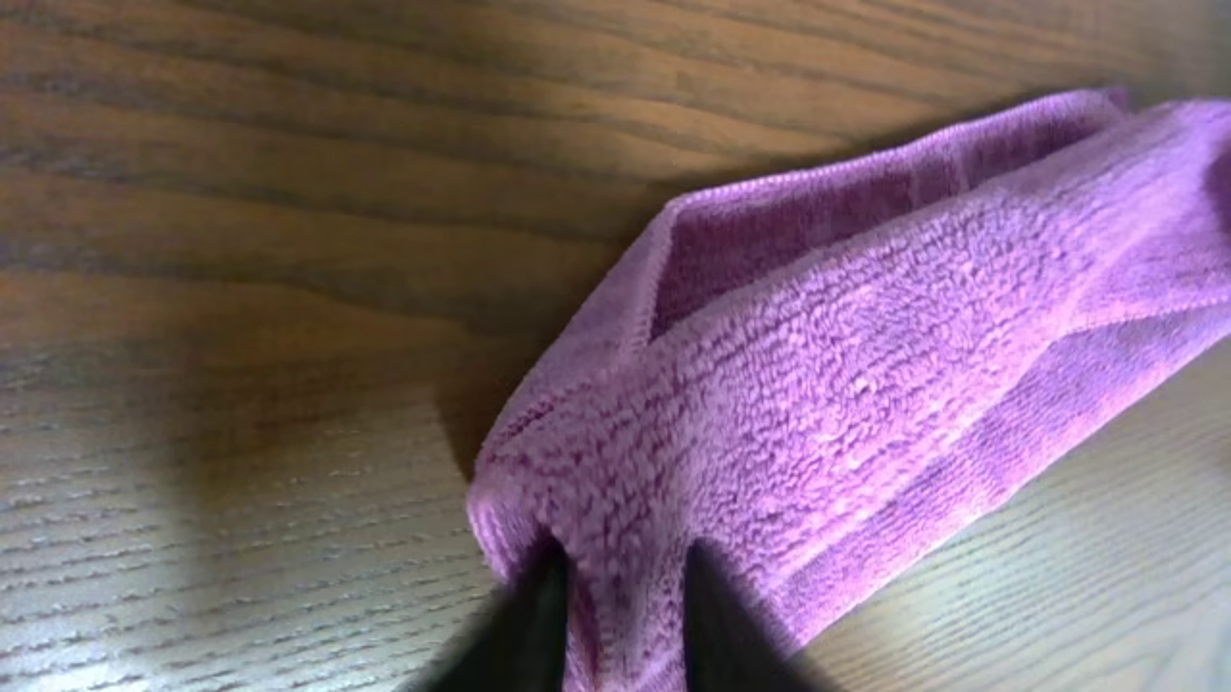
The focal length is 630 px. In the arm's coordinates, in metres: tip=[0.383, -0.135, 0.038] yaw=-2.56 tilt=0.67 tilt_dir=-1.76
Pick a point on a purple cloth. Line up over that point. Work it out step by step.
Purple cloth: at (874, 323)
Going straight down, the gripper lands at: (614, 567)
Offset right in the picture ≈ 0.059 m
Offset up in the picture ≈ 0.039 m
Picture right, in the arm's axes = (cos(yaw), sin(yaw)) = (cos(-2.56), sin(-2.56)) = (-0.836, -0.549)
Picture up, in the arm's axes = (-sin(yaw), cos(yaw)) = (0.549, -0.836)
Move = offset right * picture right + offset up * picture up = 0.059 * (-0.836, -0.549) + 0.039 * (0.549, -0.836) = (-0.028, -0.065) m
Target = tip + move = (0.383, -0.135) + (-0.028, -0.065) = (0.355, -0.200) m
Distance to move = sqrt((-0.028)^2 + (-0.065)^2) = 0.071 m
Lined up before moving (within 0.02 m)? 0.071 >= 0.02, so no
